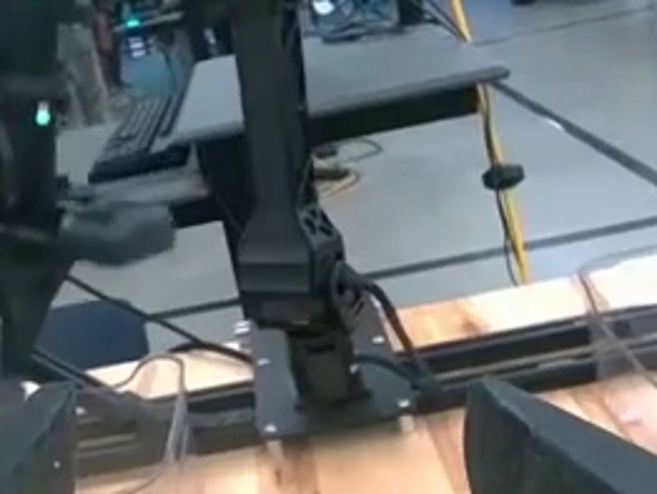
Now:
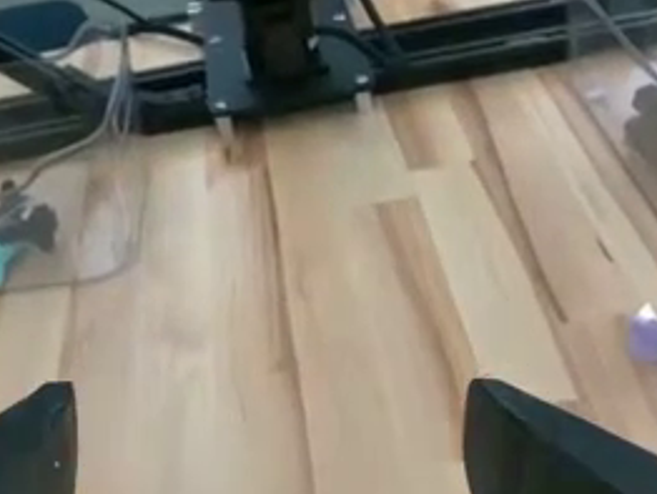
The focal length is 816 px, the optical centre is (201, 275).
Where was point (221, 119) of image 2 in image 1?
[271, 441]
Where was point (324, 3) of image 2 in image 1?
[363, 333]
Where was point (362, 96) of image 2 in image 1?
[405, 418]
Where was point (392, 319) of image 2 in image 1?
out of view
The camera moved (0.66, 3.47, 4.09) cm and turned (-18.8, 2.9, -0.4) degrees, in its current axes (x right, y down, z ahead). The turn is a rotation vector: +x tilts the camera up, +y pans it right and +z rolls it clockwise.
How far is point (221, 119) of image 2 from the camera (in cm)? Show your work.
In image 1: (271, 441)
Lens distortion: small
Corrected for the turn = (271, 441) rotated by (18.8, -2.9, 0.4) degrees = (228, 171)
Parallax in y = 171 - 119 = 52 px
Pixels from centre = 171 - 275 = -104 px
Depth = (focal length * move down - pixels from centre * move ahead) / parallax = (816 * 3.47 - (-104) * 4.09) / 52 = (2831.52 - (-425.36)) / 52 = 3256.88 / 52 = 62.6 cm
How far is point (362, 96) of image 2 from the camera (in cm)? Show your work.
In image 1: (405, 418)
Lens distortion: small
Corrected for the turn = (405, 418) rotated by (18.8, -2.9, 0.4) degrees = (361, 149)
Parallax in y = 149 - 96 = 53 px
Pixels from centre = 149 - 275 = -126 px
Depth = (focal length * move down - pixels from centre * move ahead) / parallax = (816 * 3.47 - (-126) * 4.09) / 53 = (2831.52 - (-515.34)) / 53 = 3346.86 / 53 = 63.1 cm
